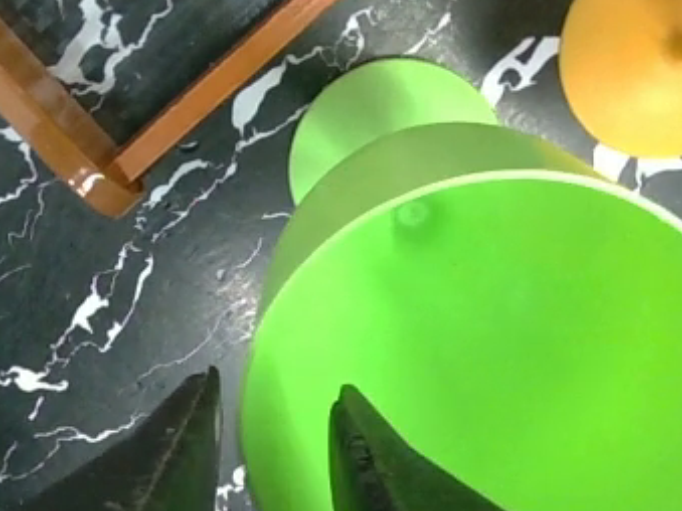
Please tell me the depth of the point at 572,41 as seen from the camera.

10.7 inches

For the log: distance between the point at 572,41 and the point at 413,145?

6.0 inches

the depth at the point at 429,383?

7.3 inches

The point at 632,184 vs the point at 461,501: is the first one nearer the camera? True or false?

False

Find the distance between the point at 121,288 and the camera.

11.4 inches

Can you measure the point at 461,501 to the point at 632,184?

8.9 inches

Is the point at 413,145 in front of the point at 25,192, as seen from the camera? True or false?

True

